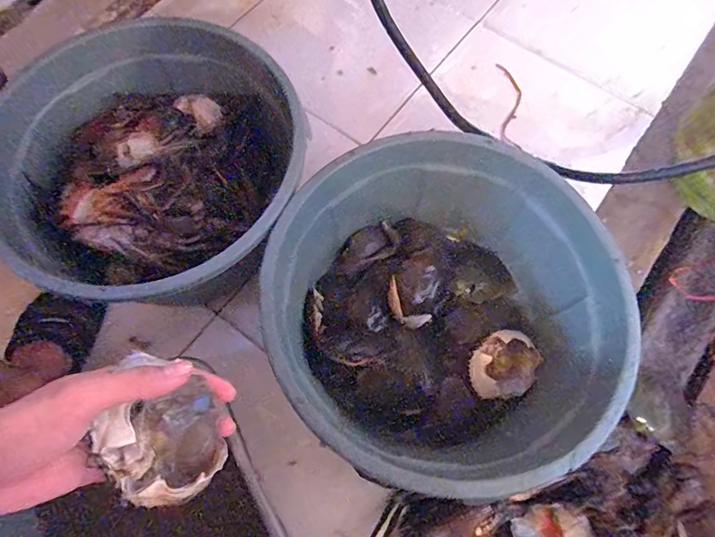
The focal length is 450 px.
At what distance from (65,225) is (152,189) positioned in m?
0.12

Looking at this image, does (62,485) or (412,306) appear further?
(412,306)

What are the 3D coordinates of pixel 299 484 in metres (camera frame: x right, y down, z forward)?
(-0.081, 0.299, 0.624)

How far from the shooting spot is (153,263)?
619 mm

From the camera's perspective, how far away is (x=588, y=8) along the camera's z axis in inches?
37.43

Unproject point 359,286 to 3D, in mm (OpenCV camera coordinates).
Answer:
(2, 28, 700)

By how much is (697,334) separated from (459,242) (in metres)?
0.40

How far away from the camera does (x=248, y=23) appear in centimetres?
90.3

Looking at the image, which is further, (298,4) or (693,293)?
(298,4)

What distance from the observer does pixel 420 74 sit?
0.72 m

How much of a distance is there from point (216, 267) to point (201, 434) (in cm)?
25.2

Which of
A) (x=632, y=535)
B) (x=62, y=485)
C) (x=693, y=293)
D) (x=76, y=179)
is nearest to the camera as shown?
(x=62, y=485)

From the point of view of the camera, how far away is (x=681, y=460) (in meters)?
0.64

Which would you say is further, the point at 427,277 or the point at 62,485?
the point at 427,277

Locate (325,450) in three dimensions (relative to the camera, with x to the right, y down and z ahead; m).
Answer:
(-0.046, 0.259, 0.642)

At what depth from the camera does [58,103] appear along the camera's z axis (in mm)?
677

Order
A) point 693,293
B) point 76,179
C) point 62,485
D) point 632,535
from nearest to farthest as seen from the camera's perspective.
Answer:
point 62,485
point 632,535
point 76,179
point 693,293

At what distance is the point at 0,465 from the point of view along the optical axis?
0.740 feet

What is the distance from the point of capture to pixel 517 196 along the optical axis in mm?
639

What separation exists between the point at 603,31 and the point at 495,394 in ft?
2.54

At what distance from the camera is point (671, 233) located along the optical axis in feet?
2.60

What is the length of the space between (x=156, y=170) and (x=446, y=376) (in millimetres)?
496

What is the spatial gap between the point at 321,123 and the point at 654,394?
687 mm
